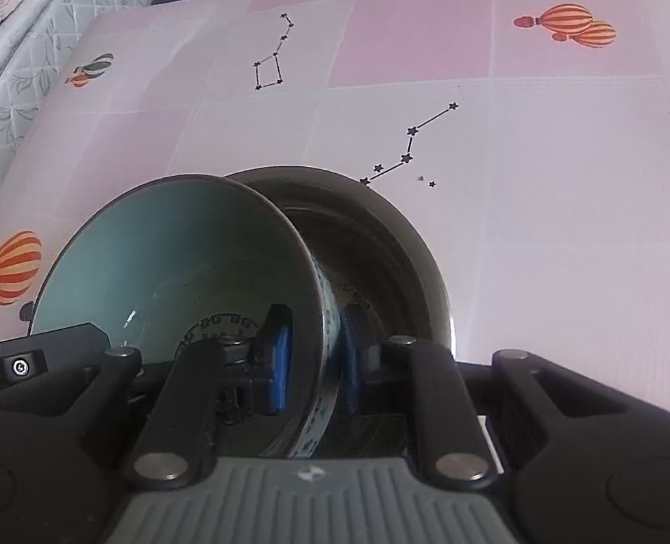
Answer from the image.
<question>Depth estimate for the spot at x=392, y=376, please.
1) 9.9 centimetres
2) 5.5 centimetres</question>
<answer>1) 9.9 centimetres</answer>
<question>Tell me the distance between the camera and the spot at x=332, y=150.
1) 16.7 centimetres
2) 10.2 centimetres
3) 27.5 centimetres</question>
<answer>3) 27.5 centimetres</answer>
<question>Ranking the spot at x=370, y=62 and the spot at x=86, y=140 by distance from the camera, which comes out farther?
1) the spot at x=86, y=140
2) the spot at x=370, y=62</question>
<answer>1) the spot at x=86, y=140</answer>
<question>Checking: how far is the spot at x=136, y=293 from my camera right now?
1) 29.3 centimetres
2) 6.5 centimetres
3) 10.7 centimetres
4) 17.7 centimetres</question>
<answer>4) 17.7 centimetres</answer>
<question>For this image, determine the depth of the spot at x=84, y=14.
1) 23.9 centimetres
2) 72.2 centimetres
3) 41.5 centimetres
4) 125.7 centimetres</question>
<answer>2) 72.2 centimetres</answer>
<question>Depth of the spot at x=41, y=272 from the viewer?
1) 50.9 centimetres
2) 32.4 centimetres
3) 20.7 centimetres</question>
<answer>2) 32.4 centimetres</answer>
